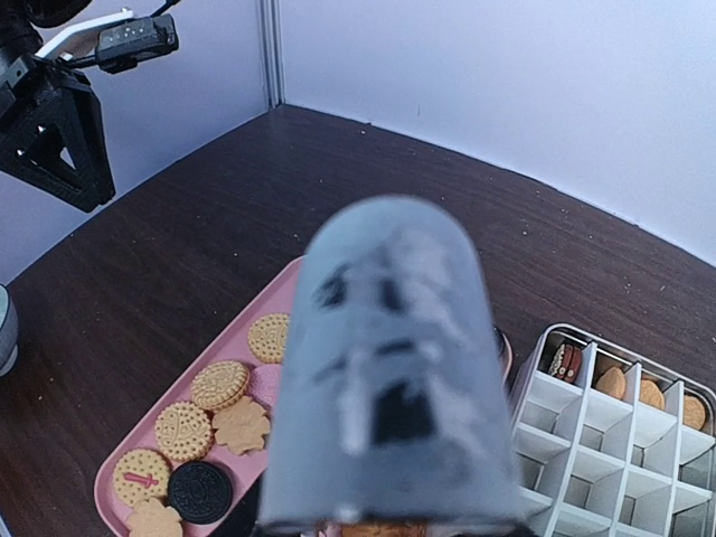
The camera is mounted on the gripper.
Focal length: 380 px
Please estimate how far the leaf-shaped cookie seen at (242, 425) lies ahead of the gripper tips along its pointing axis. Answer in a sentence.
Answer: Ignoring sideways offset, the leaf-shaped cookie seen at (242, 425) is ahead of the fingertips along the tool axis by 11.3 centimetres.
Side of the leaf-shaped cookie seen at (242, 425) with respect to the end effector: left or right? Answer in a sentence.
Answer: Relative to my fingers, the leaf-shaped cookie seen at (242, 425) is on my left.
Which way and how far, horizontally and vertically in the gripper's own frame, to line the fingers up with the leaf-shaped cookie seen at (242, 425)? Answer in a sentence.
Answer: To line the gripper up with the leaf-shaped cookie seen at (242, 425) in its own frame, it should move 8.7 centimetres left and 11.3 centimetres down.
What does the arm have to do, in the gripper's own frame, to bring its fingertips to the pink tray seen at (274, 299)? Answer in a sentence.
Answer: The fingertips will meet the pink tray seen at (274, 299) after a gripper-frame move of 8.4 centimetres left, 7.8 centimetres down and 23.7 centimetres forward.
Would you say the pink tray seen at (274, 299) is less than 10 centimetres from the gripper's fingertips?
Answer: No
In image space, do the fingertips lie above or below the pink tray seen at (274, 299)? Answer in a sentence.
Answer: The fingertips appear below the pink tray seen at (274, 299) in the photo.
